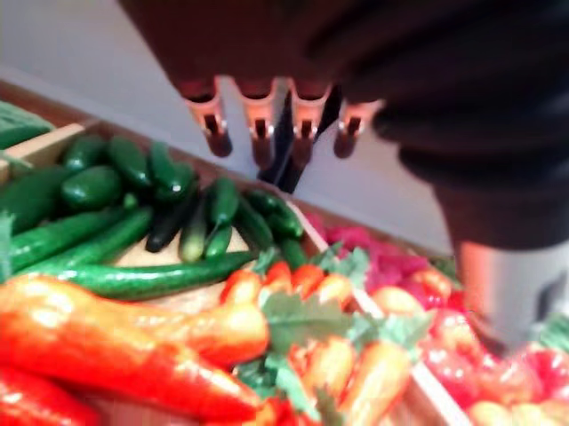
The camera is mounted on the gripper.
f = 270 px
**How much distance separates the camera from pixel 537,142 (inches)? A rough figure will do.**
2

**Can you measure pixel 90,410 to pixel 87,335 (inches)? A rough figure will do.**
1

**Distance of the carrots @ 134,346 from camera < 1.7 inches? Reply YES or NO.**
NO

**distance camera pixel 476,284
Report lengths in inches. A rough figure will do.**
4

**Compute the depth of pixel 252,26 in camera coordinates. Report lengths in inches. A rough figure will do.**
3

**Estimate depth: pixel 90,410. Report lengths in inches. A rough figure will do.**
4

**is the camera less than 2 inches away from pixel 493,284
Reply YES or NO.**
NO

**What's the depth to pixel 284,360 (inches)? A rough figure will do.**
6

